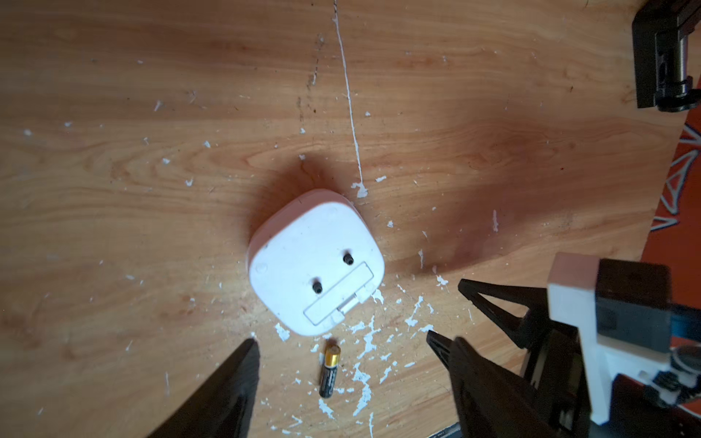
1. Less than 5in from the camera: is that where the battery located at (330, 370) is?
no
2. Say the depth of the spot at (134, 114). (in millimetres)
Roughly 148mm from the viewpoint.
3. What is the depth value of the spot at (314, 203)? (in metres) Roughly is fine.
The spot at (314, 203) sits about 0.17m away.
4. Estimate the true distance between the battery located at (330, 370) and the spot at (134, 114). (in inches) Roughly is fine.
Estimated: 10in.
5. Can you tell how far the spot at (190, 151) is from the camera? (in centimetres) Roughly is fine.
Depth: 16cm.
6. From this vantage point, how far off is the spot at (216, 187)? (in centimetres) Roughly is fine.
Around 17cm.
